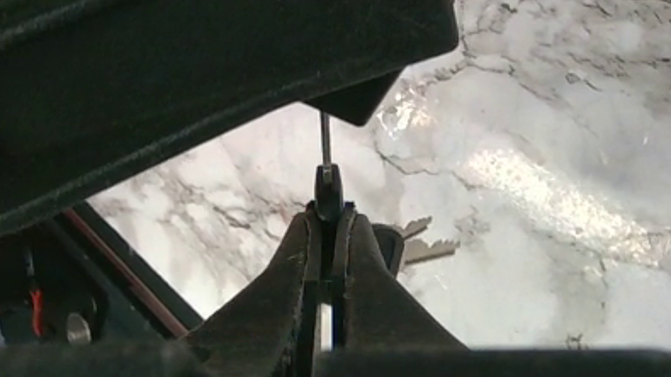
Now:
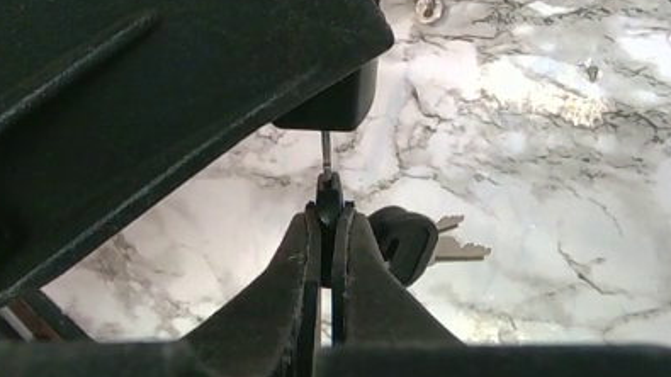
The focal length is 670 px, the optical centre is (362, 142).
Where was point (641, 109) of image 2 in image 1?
out of view
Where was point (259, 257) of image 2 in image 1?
[283, 146]
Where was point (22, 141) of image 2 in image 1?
moved
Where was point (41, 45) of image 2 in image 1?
moved
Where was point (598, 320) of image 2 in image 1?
out of view
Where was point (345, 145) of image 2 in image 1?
hidden
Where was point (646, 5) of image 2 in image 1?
out of view
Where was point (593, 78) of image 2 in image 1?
out of view
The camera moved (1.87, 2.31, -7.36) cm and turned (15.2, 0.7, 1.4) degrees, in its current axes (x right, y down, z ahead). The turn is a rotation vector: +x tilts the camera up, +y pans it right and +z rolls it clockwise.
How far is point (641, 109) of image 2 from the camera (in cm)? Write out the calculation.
Same point in image 1: out of view, so can't triangulate
Estimated depth ≈ 27.5 cm
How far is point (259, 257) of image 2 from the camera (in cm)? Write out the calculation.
Same point in image 1: (283, 146)
Lens distortion: small
With the camera's turn undone = (283, 146) rotated by (-15.2, -0.7, -1.4) degrees = (274, 331)
Shift in y = 331 − 257 = 74 px
Pixels from centre = 331 − 142 = 189 px
Depth = (focal length × move down − pixels from centre × move ahead) ÷ shift = (670 × 2.31 − 189 × (-7.36)) ÷ 74 = (1547.7 − (-1391.04)) ÷ 74 = 2938.74 ÷ 74 = 39.7 cm
